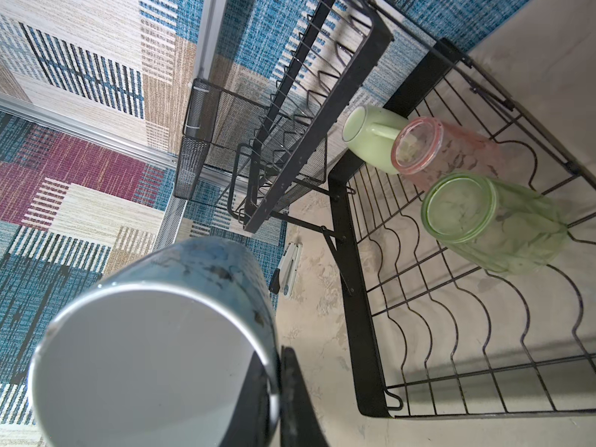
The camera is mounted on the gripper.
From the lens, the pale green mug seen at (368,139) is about 393 mm away.
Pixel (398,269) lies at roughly 424 mm from the camera.
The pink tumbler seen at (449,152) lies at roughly 293 mm from the camera.
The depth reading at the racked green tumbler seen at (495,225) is 227 mm.
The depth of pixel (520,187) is 248 mm.
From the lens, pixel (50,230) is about 602 mm away.
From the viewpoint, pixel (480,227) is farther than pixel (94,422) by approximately 139 mm.
